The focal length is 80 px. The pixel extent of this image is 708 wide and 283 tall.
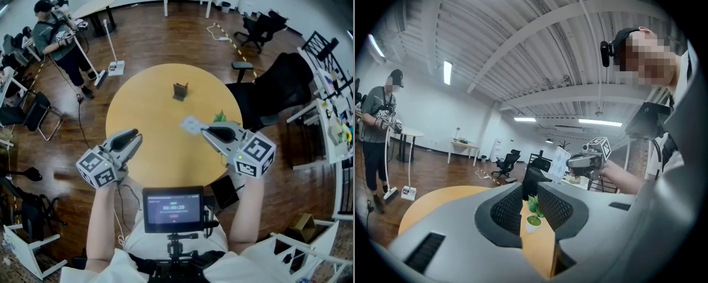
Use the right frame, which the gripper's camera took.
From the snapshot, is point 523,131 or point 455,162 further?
point 523,131

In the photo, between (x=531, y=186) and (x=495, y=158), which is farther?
(x=495, y=158)

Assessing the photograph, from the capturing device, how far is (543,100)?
2.247 meters

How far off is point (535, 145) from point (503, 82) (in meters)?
4.514

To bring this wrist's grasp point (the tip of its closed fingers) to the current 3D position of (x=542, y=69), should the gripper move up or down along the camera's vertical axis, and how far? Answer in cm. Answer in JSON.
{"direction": "up", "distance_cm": 163.7}

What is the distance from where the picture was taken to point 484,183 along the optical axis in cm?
196.4

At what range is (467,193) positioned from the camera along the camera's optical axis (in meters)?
0.568

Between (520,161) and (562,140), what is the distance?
3.216 m

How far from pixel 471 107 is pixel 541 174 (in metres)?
3.735

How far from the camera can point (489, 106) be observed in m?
3.689

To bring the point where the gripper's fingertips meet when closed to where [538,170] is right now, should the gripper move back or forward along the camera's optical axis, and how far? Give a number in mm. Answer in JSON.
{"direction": "forward", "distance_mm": 1277}

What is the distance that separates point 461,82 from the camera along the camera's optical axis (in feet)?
7.973

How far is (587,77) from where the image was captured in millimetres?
1374

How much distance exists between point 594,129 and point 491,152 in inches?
214.05

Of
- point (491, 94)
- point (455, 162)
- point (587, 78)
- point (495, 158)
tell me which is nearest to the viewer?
point (587, 78)

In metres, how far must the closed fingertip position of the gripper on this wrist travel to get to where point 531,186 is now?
1.401

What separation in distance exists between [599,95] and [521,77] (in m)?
1.944

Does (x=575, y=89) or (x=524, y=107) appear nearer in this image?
(x=575, y=89)

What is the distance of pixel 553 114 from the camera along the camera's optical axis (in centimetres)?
379.6

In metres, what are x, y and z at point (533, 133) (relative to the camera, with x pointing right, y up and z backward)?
(0.316, 0.404, -6.024)

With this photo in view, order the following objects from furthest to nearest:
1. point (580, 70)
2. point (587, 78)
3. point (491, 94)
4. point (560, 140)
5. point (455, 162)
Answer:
point (560, 140)
point (491, 94)
point (455, 162)
point (587, 78)
point (580, 70)

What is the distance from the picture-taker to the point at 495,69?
5.920 feet

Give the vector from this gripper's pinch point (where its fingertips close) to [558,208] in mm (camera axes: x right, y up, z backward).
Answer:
(21, -16, 44)

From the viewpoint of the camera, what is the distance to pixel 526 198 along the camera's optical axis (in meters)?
1.202

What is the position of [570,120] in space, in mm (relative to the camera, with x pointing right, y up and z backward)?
(1958, 880, -3605)

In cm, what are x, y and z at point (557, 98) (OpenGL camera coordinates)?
(74.1, 105.9, -196.7)

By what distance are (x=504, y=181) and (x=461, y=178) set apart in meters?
1.268
